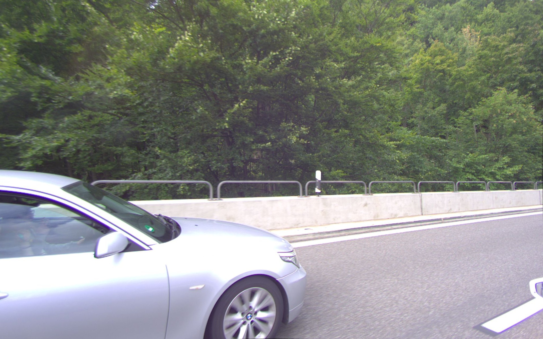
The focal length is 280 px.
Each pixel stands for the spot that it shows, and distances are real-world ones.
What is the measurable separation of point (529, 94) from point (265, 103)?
22.9 m

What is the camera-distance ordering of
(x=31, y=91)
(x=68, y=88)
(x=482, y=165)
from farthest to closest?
(x=482, y=165) > (x=68, y=88) > (x=31, y=91)

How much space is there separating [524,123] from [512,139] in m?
2.12

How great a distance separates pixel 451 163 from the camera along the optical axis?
17.7 metres

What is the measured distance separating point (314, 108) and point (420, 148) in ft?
34.1

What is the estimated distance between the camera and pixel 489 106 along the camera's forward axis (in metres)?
17.0

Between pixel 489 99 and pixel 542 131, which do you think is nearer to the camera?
pixel 489 99

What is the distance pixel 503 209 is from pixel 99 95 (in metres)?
15.2

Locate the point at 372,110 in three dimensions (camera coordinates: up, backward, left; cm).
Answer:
(421, -1981, -705)

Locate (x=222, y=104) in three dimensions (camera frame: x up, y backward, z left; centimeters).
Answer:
(206, -888, 164)

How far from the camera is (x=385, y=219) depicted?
25.8ft

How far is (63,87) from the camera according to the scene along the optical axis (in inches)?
332

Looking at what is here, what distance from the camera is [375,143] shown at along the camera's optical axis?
521 inches

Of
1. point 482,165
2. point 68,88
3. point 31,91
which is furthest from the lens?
point 482,165

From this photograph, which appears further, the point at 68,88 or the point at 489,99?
the point at 489,99

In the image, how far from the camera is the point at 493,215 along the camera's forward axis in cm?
992

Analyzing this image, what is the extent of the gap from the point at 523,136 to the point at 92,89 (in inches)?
995

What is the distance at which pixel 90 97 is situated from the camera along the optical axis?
27.6 feet

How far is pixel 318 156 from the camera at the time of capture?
11740 mm

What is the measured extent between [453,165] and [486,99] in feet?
15.2

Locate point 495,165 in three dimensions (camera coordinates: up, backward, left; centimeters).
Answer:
(38, -1922, -1534)

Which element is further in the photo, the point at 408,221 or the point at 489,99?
the point at 489,99

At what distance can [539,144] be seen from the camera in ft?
62.5
